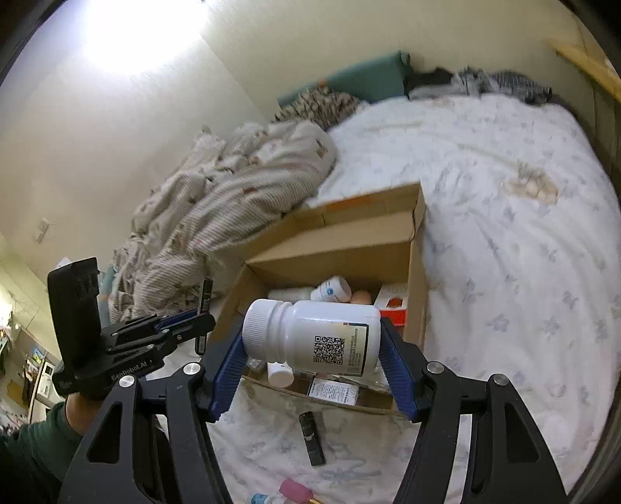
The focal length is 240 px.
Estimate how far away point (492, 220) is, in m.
0.283
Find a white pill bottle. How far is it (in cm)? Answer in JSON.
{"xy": [311, 335], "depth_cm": 9.6}
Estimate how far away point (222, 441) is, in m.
0.290
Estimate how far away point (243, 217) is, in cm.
49.0
